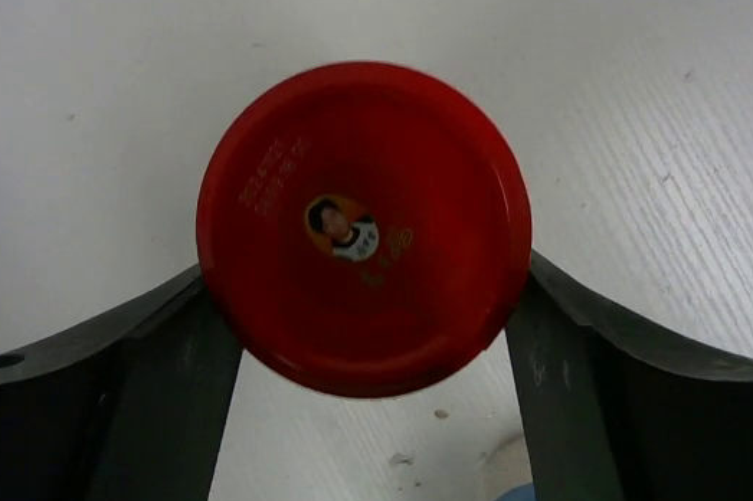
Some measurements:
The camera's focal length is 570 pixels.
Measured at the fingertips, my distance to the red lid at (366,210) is 3.9 cm.
